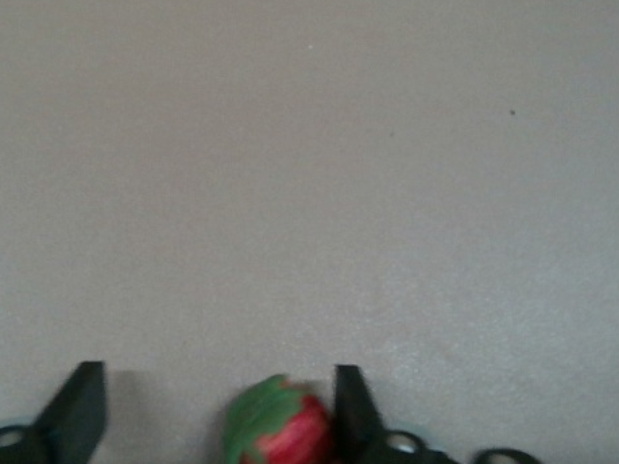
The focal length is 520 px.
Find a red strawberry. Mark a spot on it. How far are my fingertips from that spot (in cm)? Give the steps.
Where the fingertips would meet: pixel (219, 404), depth ~ 16.4 cm
Red strawberry: pixel (279, 447), depth ~ 13.4 cm
Forward = object depth - fingertip depth = 13.4 - 16.4 = -3.0 cm
Right of the fingertips ~ 1.7 cm
Down from the fingertips ~ 0.0 cm
Straight-line distance = sqrt(forward**2 + right**2 + down**2) = sqrt((-3.0)**2 + 1.7**2 + 0.0**2) = 3.4 cm
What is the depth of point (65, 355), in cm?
15.9
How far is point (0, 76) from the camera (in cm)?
19.6
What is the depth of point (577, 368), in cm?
17.1
